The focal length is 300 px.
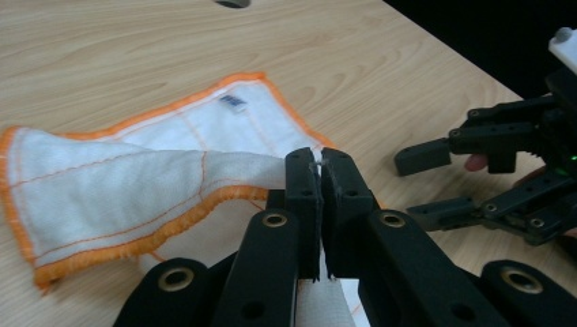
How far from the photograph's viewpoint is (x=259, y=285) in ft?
0.17

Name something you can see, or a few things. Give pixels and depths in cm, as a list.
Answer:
- cloth (138, 179): 15.2 cm
- small label (233, 102): 24.1 cm

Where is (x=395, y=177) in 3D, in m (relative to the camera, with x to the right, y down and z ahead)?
(0.088, 0.011, 0.242)

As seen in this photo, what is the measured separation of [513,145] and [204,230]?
21.2 cm

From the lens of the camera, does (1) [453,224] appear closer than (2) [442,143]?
Yes

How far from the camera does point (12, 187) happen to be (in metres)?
0.15

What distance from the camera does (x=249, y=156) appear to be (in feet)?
0.47

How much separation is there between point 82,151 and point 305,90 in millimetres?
186

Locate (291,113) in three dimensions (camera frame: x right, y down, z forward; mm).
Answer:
(3, -43, 253)

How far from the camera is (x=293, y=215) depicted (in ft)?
0.23

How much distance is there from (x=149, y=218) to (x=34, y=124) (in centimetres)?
11.5

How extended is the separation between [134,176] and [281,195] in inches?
3.97

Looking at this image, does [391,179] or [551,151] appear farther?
[391,179]

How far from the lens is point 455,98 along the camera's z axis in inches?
13.57

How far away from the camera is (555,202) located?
0.529ft

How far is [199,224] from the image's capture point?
0.579ft

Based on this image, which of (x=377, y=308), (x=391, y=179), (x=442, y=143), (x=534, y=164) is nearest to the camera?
(x=377, y=308)

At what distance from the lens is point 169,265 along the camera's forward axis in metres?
0.06
